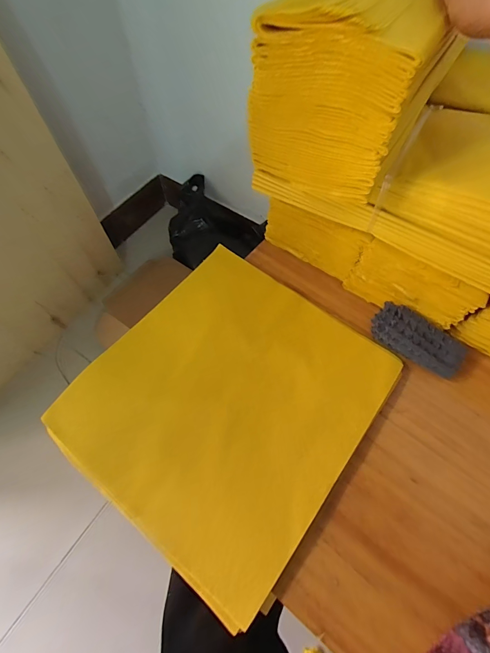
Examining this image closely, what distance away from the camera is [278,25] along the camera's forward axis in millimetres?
257

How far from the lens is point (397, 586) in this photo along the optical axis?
0.998 ft

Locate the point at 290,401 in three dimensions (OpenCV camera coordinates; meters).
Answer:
(0.054, 0.090, 0.381)

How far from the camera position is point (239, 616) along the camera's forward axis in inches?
11.12

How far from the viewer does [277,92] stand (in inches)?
11.57

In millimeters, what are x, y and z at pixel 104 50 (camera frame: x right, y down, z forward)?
(-328, -645, 745)

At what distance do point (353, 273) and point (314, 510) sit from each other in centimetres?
30.0

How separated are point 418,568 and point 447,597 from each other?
32mm

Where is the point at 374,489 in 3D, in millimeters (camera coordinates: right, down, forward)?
(139, 175, 342)

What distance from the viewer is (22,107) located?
596mm

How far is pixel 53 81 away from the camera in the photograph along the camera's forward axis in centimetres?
71.3

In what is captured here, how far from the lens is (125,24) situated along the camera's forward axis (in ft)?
2.416

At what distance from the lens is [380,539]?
1.058ft

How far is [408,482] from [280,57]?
432mm

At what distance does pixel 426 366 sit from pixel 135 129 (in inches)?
37.95

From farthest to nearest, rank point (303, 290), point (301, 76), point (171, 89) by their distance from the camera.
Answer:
point (171, 89)
point (303, 290)
point (301, 76)

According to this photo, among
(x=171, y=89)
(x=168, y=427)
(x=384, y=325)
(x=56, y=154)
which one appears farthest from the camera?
(x=171, y=89)

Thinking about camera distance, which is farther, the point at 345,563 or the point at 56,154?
the point at 56,154

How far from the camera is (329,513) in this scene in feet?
1.084

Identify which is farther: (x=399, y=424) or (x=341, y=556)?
(x=399, y=424)

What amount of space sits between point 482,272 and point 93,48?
3.012 ft

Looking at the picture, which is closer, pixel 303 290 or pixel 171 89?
pixel 303 290

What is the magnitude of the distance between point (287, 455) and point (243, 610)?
0.138 meters
